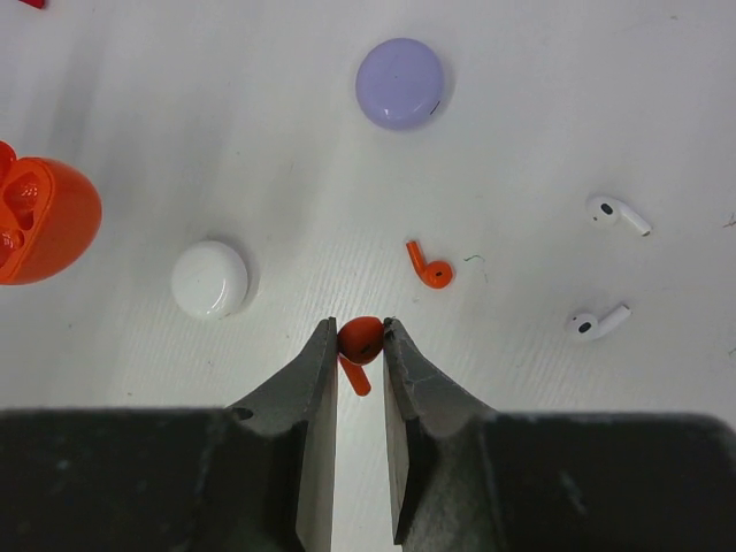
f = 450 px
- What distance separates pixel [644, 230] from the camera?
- about 22.2 cm
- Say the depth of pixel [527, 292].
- about 24.1 cm
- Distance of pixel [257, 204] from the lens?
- about 28.1 cm
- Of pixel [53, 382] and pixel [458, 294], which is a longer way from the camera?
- pixel [53, 382]
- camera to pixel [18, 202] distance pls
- about 15.5 cm
